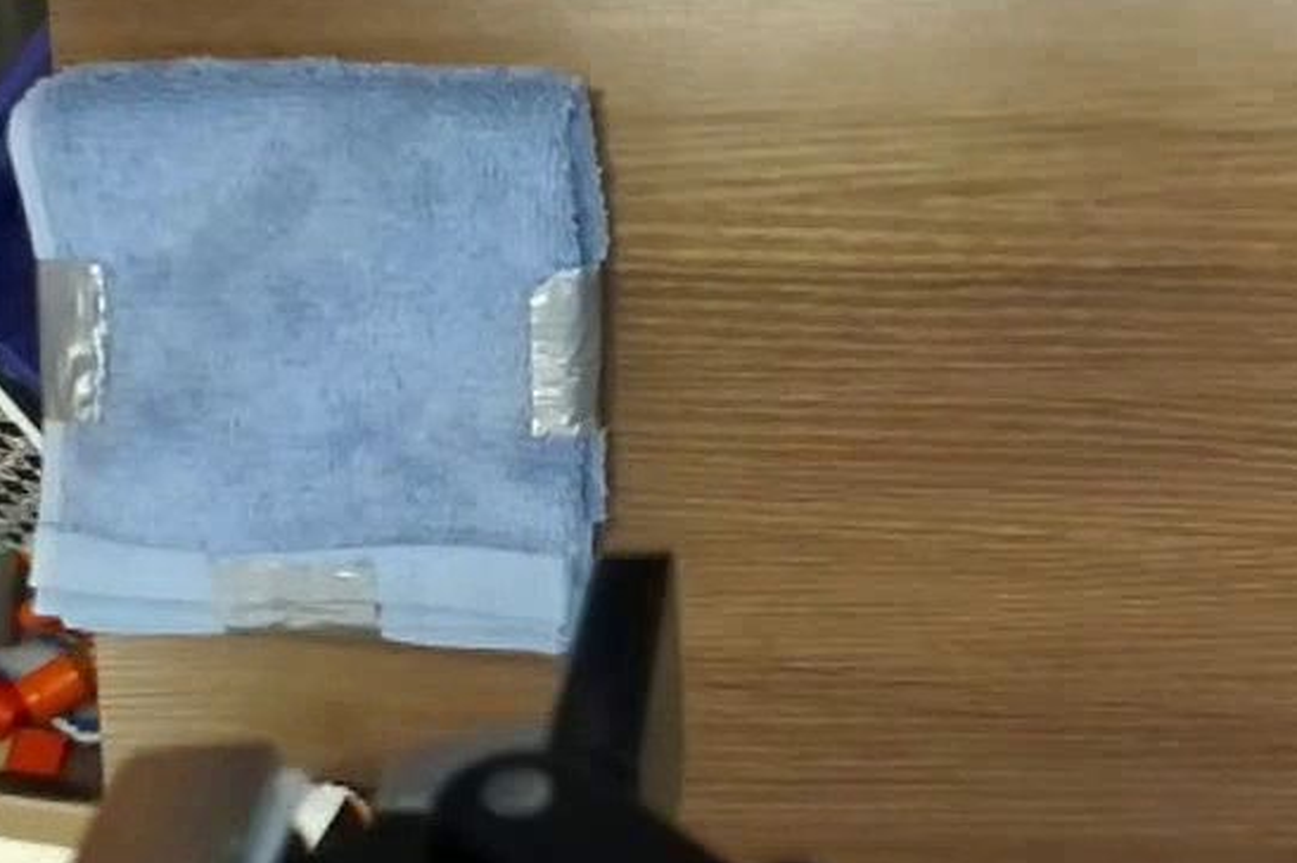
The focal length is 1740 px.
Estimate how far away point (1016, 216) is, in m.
0.479
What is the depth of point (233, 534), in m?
0.504
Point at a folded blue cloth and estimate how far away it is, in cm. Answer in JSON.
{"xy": [311, 337], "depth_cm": 48.8}
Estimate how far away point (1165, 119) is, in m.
0.469
